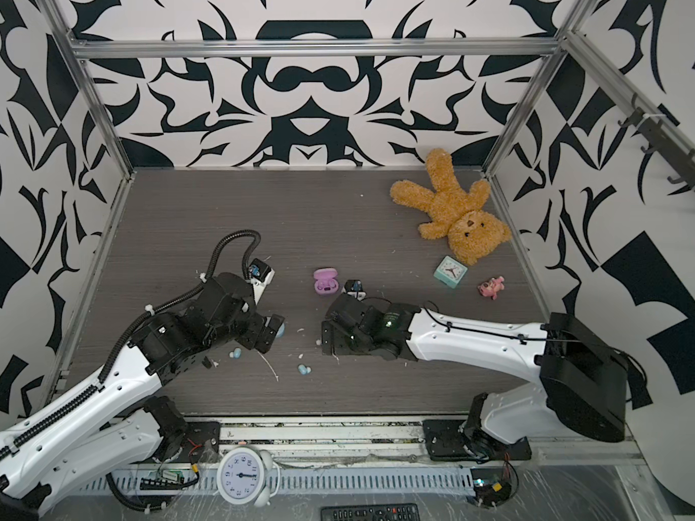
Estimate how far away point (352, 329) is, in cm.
66.4
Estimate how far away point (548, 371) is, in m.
0.433
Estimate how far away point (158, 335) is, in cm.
51.7
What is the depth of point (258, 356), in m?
0.868
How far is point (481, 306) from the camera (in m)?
0.962
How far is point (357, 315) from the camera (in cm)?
65.2
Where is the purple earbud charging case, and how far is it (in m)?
(325, 278), 0.984 m
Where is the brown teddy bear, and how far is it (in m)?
(474, 233), 0.983 m
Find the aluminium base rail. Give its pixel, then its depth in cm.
(348, 440), 76.9 cm
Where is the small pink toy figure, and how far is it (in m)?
(490, 287), 0.948 m
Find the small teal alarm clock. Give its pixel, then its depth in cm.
(450, 271), 98.6 cm
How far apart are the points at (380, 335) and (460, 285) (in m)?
0.461
